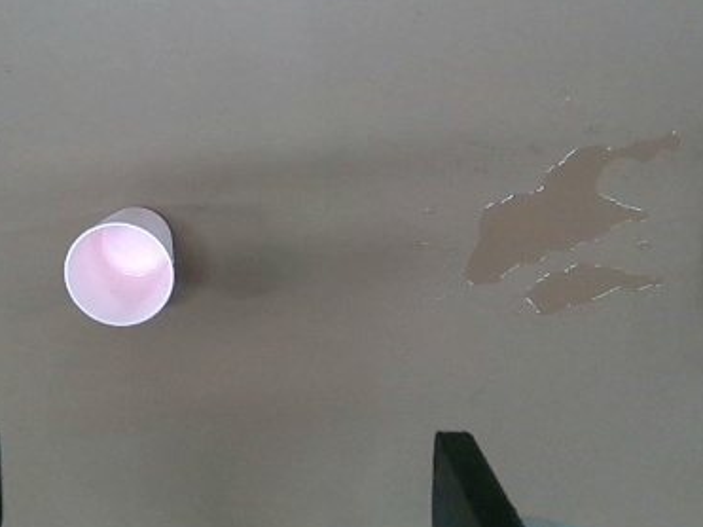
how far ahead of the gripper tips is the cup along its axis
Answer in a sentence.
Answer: It's 422 millimeters.
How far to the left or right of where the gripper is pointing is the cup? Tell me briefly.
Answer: For the cup: 108 millimeters to the left.
